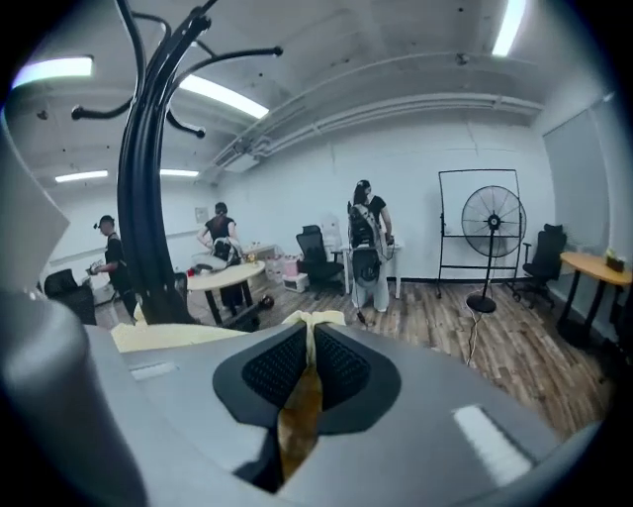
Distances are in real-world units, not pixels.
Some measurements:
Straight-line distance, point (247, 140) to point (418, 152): 322 cm.
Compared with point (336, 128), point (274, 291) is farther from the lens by 64 cm.
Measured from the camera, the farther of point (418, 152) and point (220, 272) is point (418, 152).
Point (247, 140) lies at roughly 259 cm from the camera.
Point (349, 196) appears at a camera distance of 251 cm.
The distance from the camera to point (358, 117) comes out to 172 cm.
